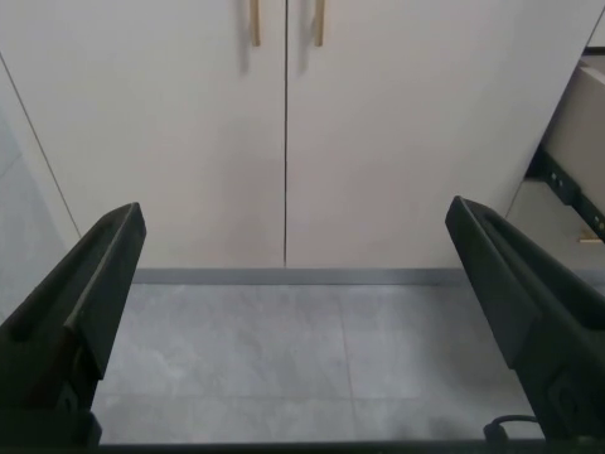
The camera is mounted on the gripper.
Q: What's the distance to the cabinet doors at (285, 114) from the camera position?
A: 64.7 cm
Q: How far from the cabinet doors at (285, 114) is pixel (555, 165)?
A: 44.3 cm
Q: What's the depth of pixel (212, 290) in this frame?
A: 98.7 cm
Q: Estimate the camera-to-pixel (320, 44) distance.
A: 56.4 cm
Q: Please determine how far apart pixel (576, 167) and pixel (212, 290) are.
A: 75.8 cm
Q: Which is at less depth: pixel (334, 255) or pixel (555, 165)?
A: pixel (555, 165)
